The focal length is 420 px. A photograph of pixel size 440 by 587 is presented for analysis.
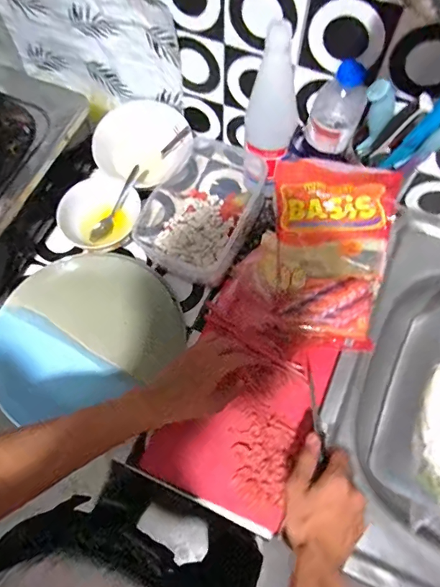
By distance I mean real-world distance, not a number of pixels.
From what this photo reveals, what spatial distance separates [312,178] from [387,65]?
0.473 ft

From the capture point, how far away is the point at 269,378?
0.559 metres

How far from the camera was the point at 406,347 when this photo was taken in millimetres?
645

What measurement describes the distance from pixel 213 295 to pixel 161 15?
37.1 cm

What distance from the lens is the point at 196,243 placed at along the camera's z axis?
59.9 cm

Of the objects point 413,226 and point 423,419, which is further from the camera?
point 413,226

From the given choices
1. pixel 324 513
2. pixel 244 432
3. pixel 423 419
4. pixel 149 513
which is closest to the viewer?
pixel 324 513

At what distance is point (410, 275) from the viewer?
61.8 centimetres

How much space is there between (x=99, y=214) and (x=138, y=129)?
156mm

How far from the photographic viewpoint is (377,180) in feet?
1.645

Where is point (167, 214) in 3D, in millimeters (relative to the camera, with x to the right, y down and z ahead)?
(-83, -125, 662)

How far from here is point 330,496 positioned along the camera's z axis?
0.406m

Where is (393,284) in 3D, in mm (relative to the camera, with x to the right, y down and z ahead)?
(257, -13, 616)

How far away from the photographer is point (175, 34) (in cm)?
54.9

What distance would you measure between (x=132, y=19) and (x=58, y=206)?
0.271 m

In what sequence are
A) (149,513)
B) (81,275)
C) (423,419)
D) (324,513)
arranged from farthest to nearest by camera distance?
(149,513)
(81,275)
(423,419)
(324,513)

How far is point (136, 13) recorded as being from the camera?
1.774 feet

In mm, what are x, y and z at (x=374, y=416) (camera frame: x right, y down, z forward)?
(235, 187, 635)

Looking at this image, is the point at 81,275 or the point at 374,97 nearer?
the point at 374,97

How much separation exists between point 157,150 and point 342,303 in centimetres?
38.0

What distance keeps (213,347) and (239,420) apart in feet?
0.406

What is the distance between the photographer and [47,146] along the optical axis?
0.572 metres

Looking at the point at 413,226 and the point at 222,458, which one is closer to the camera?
the point at 222,458
